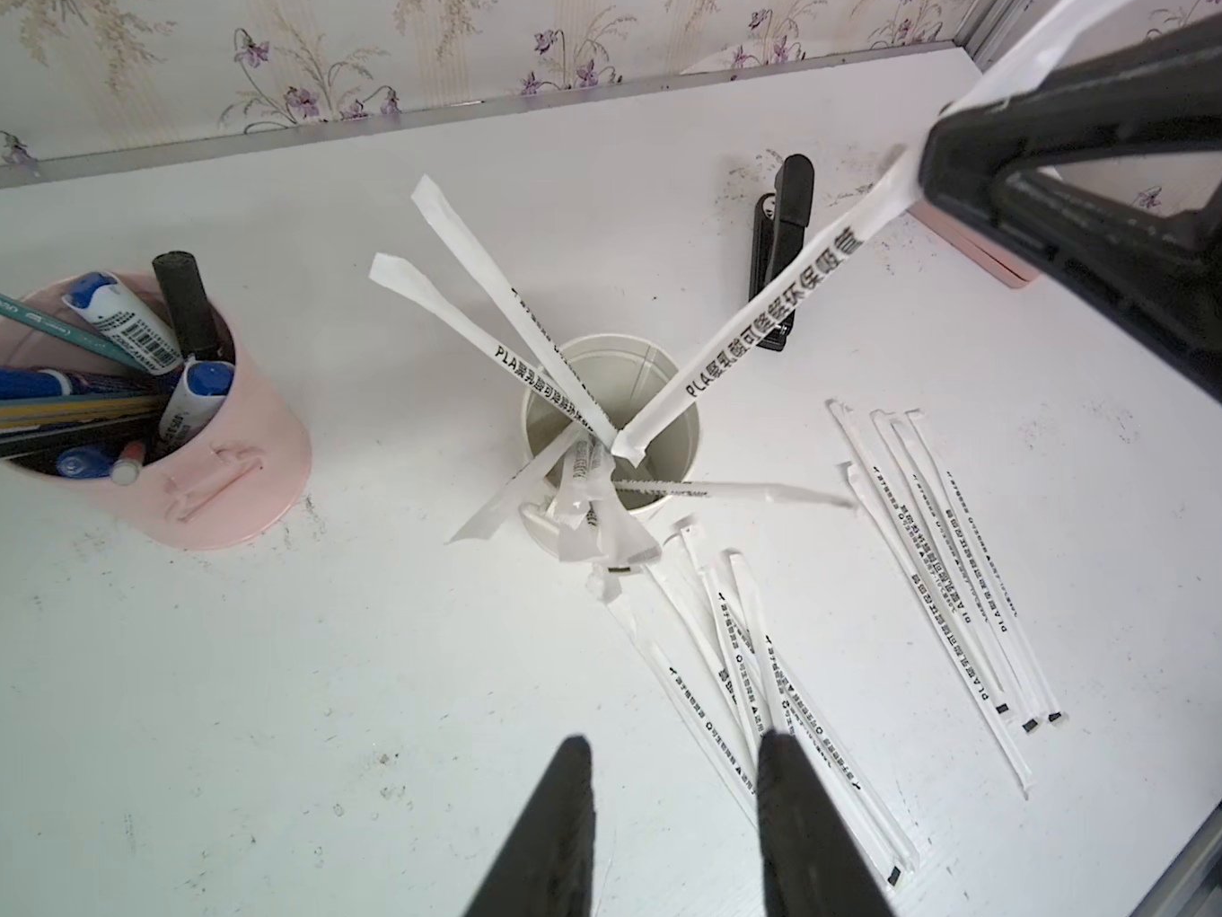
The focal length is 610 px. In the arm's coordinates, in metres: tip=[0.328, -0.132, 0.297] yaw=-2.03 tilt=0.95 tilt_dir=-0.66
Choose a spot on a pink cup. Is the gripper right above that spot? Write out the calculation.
Pink cup: pixel (208, 495)
Going straight down, the gripper lands at: (554, 747)
Error right in the image ≈ -0.173 m
Error up in the image ≈ 0.099 m
Image right, in the arm's axes = (cos(yaw), sin(yaw)) = (cos(-2.03), sin(-2.03)) = (-0.443, -0.896)
Image up, in the arm's axes = (-sin(yaw), cos(yaw)) = (0.896, -0.443)
Move = error right · image right + error up · image up = -0.173 · (-0.443, -0.896) + 0.099 · (0.896, -0.443) = (0.165, 0.111) m
New position = tip + move = (0.328, -0.132) + (0.165, 0.111) = (0.493, -0.021) m
Distance to move = √(0.165² + 0.111²) = 0.199 m
Lined up (within 0.02 m)? 0.199 ≥ 0.02, so no
